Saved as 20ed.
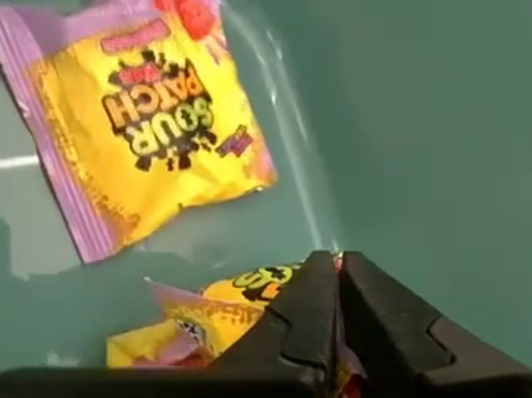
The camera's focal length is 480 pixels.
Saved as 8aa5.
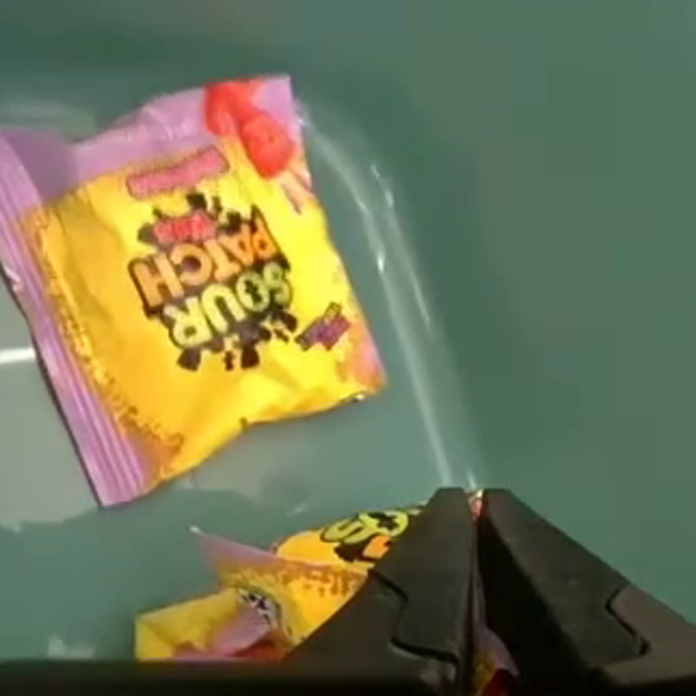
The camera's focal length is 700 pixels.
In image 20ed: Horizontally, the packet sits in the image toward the left.
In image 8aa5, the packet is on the left.
